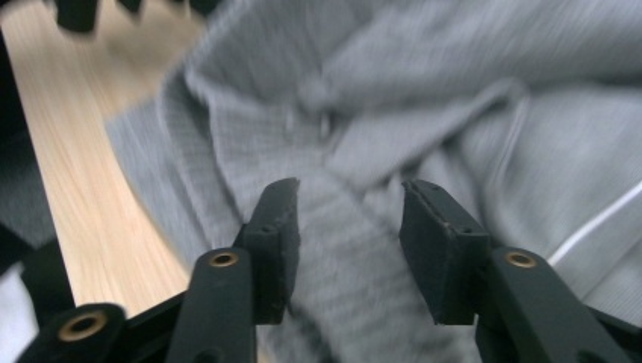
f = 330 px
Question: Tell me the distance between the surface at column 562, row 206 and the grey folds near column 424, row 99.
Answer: 86 mm

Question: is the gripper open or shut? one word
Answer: open

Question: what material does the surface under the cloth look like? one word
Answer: wood

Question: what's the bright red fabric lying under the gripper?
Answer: the fabric under the gripper is grey, not red.

